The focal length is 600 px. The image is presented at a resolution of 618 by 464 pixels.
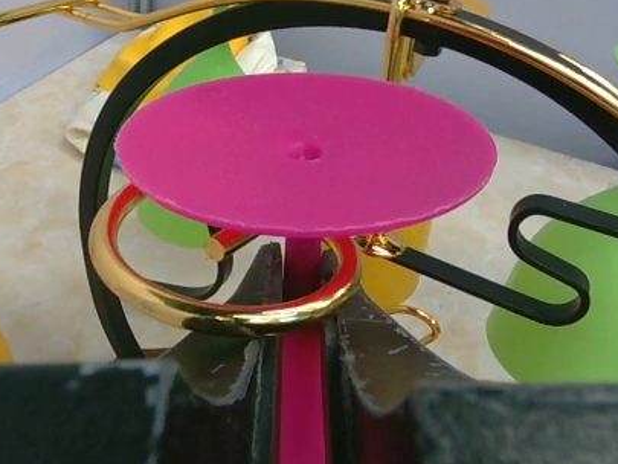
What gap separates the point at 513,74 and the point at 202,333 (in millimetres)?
133

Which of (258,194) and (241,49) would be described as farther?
(241,49)

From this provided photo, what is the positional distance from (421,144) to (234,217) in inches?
1.69

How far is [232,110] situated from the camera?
0.13 m

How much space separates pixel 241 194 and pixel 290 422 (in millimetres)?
40

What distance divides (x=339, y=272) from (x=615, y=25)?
0.75 meters

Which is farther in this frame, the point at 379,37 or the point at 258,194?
the point at 379,37

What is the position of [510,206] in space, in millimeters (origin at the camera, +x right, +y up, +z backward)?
(217, 28, -644)

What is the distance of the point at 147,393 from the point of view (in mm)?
37

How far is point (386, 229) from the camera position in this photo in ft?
0.32

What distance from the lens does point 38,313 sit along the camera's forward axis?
1.363ft

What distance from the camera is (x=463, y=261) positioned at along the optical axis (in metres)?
0.55

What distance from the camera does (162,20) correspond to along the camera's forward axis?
203mm

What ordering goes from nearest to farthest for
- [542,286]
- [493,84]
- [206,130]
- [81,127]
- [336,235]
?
1. [336,235]
2. [206,130]
3. [542,286]
4. [81,127]
5. [493,84]

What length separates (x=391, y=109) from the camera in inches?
5.09

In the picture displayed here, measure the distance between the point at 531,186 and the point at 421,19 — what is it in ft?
1.82

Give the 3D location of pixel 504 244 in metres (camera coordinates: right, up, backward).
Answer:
(0.191, -0.012, -0.587)

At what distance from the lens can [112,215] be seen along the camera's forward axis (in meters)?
0.11

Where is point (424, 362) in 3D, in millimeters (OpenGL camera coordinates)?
(15, -17, -81)

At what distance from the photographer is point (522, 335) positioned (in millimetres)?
322

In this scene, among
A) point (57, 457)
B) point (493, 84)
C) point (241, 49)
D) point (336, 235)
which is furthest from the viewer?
point (493, 84)

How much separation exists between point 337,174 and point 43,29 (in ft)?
2.25

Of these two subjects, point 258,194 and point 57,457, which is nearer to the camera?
point 57,457
